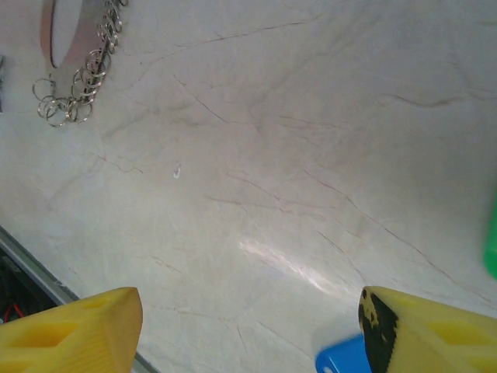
If this photo were flipped left to right, which half would the green key near (491, 249) appear in, right or left?
A. left
B. right
-> A
If this image were projected onto a thin translucent screen, which side of the blue key near (342, 361) would the green key near (491, 249) seem to be on, left or right, to someone standing beside the projector?
A. left
B. right
-> B
